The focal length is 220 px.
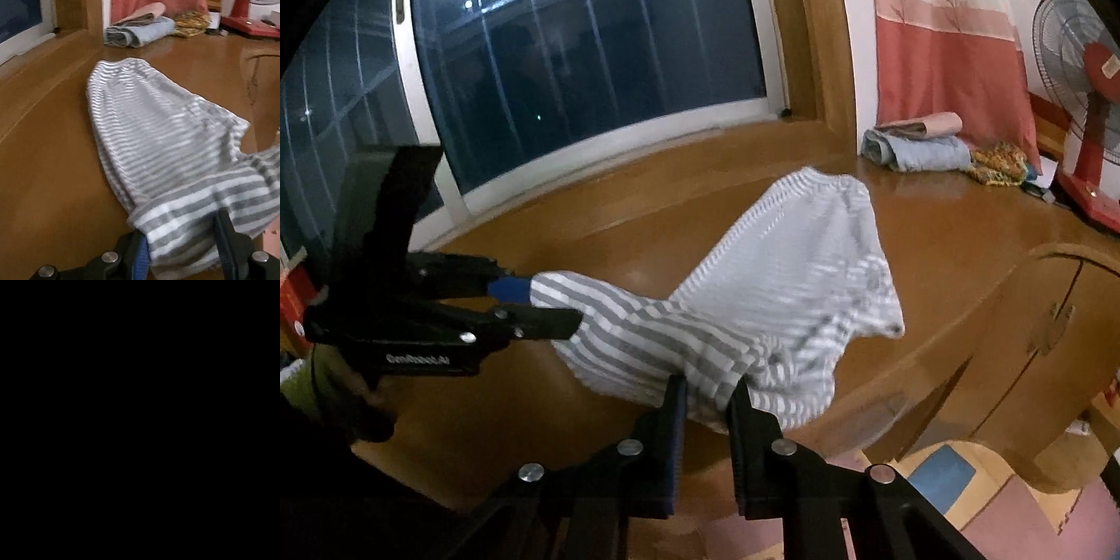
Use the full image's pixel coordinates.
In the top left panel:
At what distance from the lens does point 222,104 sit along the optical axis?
37.7 centimetres

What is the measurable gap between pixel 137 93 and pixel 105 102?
6.2 cm

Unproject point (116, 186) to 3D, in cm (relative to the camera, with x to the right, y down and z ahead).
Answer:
(-3.0, 5.5, 25.7)

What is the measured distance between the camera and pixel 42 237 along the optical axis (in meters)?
0.223

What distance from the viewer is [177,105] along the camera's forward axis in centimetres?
34.7

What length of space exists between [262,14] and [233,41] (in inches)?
17.02

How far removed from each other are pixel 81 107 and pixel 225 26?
0.765 metres

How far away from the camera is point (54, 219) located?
0.786ft

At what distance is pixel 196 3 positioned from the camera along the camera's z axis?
2.372 ft

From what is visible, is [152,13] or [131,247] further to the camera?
[152,13]

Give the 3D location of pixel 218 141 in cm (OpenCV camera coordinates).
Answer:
(10.3, 0.1, 26.9)

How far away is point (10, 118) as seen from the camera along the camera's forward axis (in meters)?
0.357

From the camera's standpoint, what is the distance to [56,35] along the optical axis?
1.729 feet

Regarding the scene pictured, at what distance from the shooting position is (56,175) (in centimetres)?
29.0

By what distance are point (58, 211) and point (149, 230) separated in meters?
0.188

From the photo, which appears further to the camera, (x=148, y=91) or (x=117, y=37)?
(x=117, y=37)
